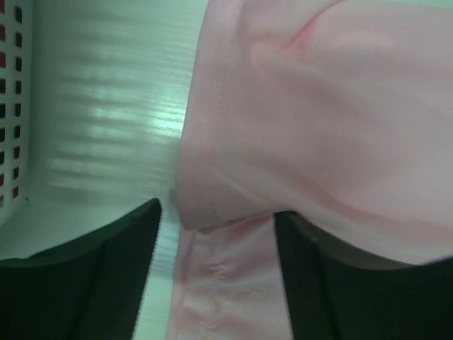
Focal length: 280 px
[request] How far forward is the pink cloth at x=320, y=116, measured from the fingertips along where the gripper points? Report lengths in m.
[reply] 0.035
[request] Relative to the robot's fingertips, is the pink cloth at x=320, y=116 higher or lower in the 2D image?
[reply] higher
